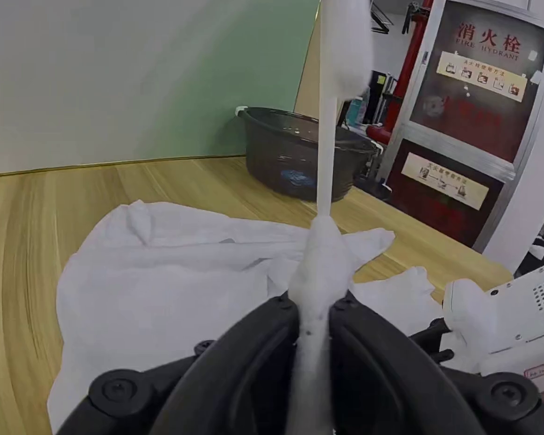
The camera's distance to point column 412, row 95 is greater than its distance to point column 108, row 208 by 68.6 cm.
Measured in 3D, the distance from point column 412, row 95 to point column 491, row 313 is 128.2 cm.
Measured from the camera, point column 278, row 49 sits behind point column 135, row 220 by 30.4 cm.
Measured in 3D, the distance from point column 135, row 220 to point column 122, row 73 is 32.1 cm.
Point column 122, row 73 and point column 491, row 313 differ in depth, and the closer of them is point column 491, row 313.
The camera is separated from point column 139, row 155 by 57.3 cm.
